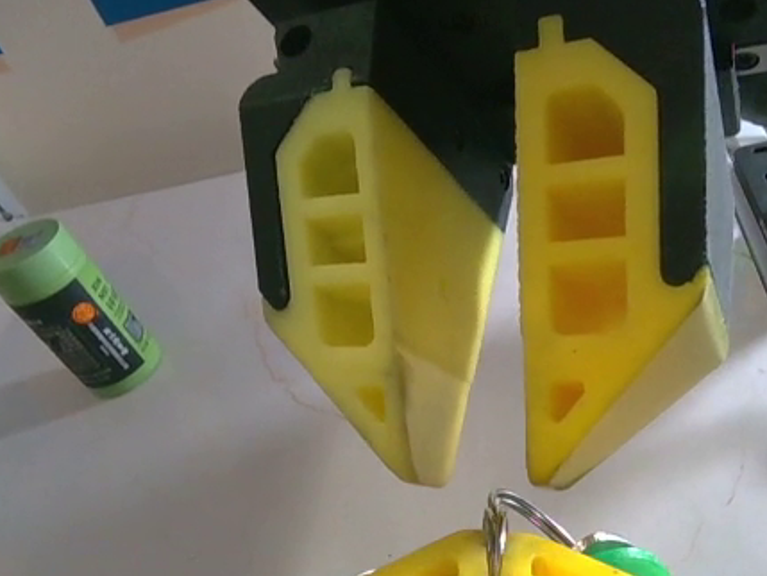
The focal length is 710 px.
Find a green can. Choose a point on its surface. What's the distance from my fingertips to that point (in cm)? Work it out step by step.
Where the fingertips would meet: at (497, 571), depth ≈ 9.4 cm
Green can: at (38, 267), depth ≈ 38.1 cm
Ahead = object depth - fingertip depth = 38.1 - 9.4 = 28.7 cm
Right of the fingertips ≈ -24.6 cm
Down from the fingertips ≈ -5.8 cm
Straight-line distance = √(ahead² + right² + down²) = √(28.7² + (-24.6)² + (-5.8)²) = 38.2 cm
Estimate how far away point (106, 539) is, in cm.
36.1
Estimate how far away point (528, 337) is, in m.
0.099
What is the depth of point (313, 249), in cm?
11.2
